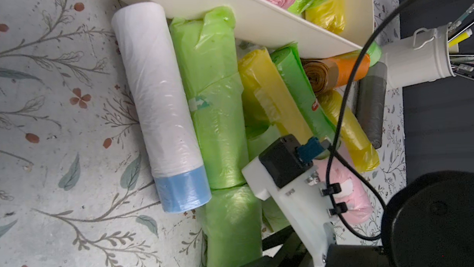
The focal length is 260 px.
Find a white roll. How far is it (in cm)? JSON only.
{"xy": [140, 25], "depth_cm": 18.4}
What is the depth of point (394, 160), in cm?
60.4
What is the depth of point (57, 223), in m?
0.18
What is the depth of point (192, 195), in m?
0.21
